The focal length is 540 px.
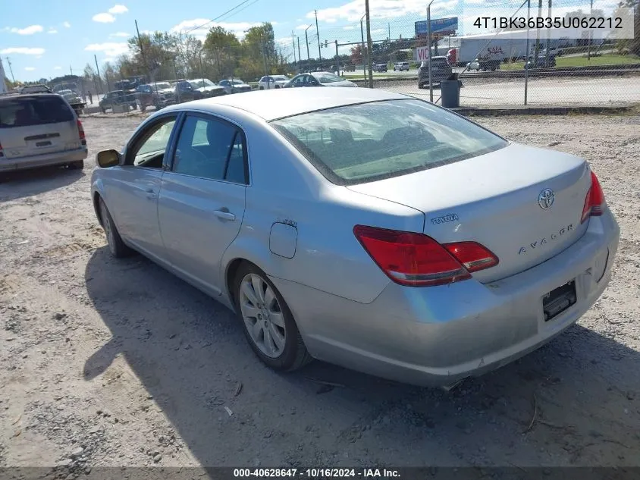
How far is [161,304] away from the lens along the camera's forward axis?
14.6 ft

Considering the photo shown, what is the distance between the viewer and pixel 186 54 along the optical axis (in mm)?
29646

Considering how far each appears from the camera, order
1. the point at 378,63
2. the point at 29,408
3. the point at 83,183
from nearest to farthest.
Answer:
the point at 29,408 → the point at 83,183 → the point at 378,63

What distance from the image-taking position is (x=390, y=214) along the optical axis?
236 cm

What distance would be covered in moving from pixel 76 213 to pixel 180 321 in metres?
4.59

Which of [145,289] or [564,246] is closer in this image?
[564,246]

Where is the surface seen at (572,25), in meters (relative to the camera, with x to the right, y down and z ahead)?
(9.30, -7.89, 19.71)

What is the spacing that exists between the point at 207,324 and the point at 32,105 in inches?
355

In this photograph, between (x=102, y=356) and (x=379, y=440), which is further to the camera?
(x=102, y=356)

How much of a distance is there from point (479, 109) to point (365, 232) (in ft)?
41.4

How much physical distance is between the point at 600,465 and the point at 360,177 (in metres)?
1.71

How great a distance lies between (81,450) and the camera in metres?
2.78

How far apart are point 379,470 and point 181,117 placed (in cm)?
286

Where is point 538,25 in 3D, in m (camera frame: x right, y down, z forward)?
(6.49, -6.37, 15.92)

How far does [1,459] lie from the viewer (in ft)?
9.10

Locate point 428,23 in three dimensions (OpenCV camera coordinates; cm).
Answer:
(275, -550, 1364)

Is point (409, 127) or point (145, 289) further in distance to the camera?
point (145, 289)

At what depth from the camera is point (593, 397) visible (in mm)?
2745

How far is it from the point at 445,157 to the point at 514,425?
1.45m

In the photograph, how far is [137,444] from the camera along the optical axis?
2778mm

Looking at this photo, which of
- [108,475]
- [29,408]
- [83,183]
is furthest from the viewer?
[83,183]

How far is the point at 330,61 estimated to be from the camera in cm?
2178

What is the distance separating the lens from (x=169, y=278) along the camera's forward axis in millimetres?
5005
